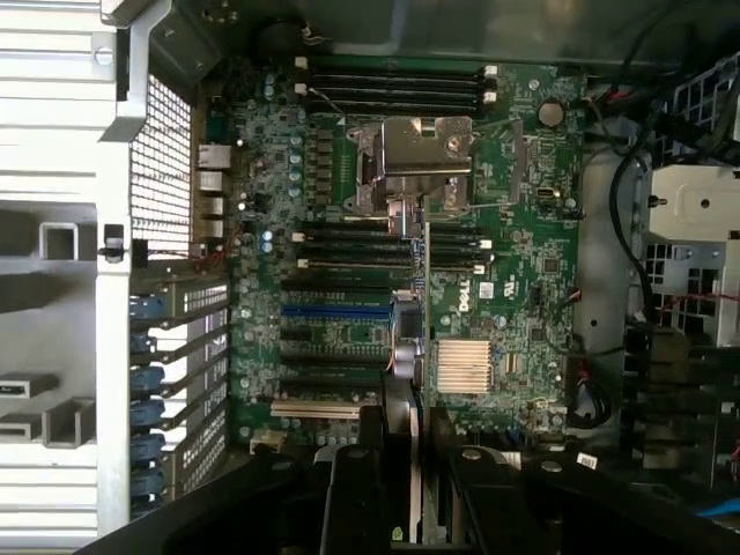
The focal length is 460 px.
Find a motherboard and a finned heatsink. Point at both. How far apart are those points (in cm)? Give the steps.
Motherboard: pixel (509, 230), depth ≈ 37.0 cm
Finned heatsink: pixel (465, 367), depth ≈ 37.2 cm
Difference across the image ≈ 11.7 cm
Depth difference = 37.2 - 37.0 = 0.2 cm
Total distance = sqrt(difference across the image^2 + depth difference^2) = sqrt(11.7^2 + 0.2^2) = 11.7 cm
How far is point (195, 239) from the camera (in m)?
0.342
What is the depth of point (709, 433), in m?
0.300
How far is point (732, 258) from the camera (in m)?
0.291
